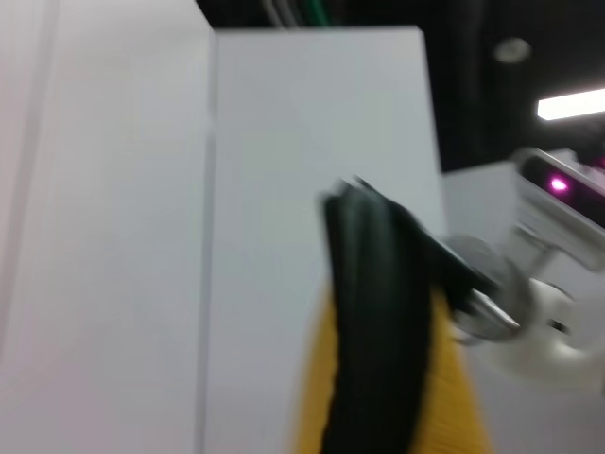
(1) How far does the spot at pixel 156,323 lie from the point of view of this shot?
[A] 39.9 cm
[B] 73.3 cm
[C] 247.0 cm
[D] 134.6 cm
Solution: B
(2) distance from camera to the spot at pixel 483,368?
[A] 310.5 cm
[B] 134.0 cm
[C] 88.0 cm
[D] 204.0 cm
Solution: B
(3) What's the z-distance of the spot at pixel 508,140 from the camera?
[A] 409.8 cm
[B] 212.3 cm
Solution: A
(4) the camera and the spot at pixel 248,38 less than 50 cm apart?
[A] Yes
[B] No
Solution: B
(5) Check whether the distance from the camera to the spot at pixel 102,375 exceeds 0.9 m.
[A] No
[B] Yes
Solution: A
